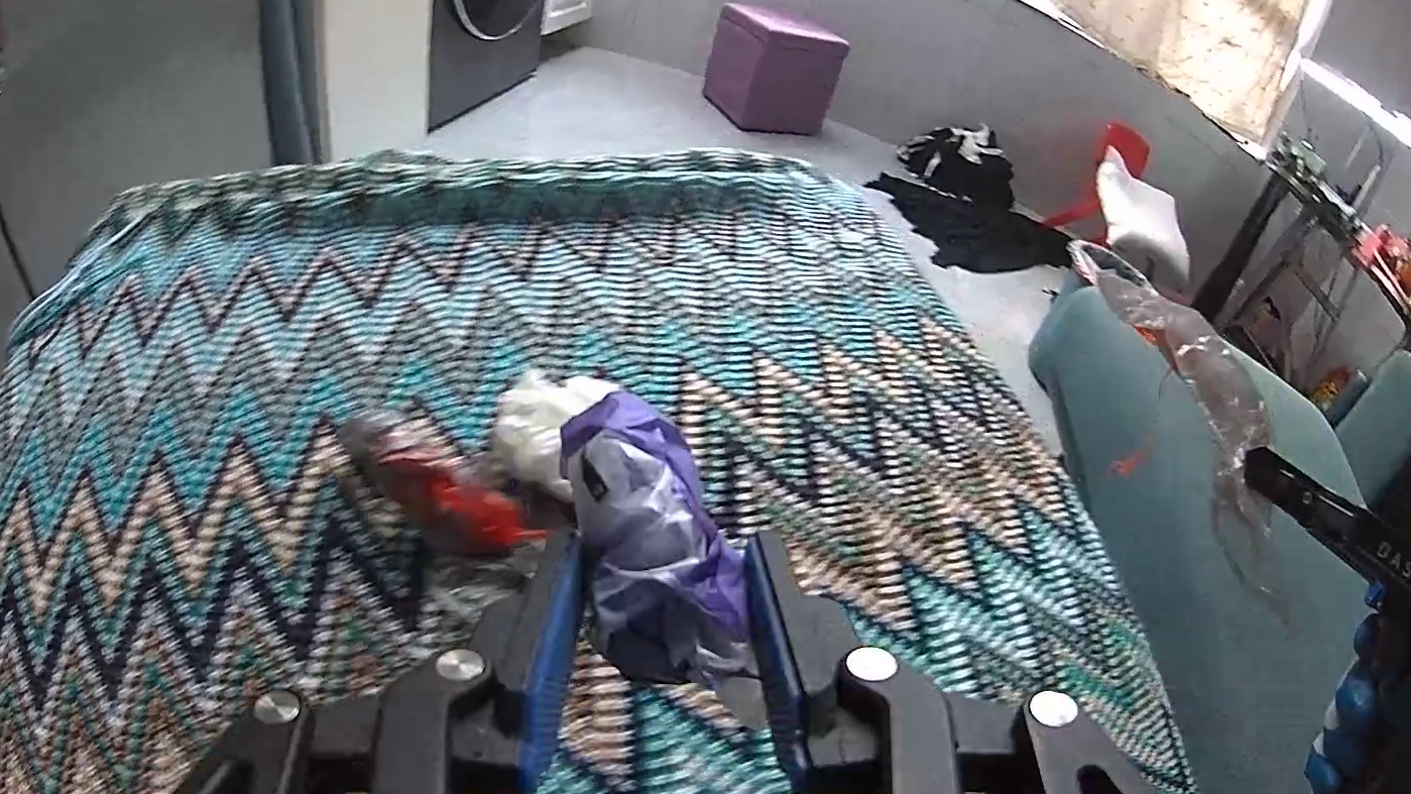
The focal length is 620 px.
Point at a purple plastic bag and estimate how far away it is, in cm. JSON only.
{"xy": [666, 582], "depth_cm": 10.8}
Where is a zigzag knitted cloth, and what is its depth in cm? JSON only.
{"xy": [161, 546], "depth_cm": 18.1}
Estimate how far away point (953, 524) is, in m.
0.272
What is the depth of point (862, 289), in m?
0.389
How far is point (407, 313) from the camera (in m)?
0.295
